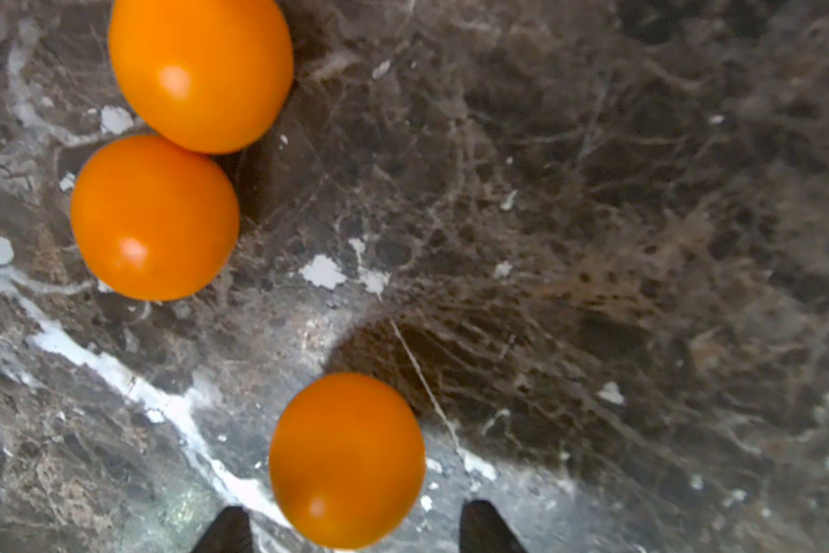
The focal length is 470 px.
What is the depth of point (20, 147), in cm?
12.8
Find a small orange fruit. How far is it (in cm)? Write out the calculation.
Location: (346, 446)
Edge pixels: (283, 511), (410, 410)
Span in the image = sqrt((410 - 283)^2 + (511 - 410)^2) = 162 px
Physical span ≈ 3.2 cm
Depth = focal length * physical span / span in the image = 470 * 3.2 / 162 = 9.3 cm
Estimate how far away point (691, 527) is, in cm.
10.1
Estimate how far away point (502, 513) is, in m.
0.11
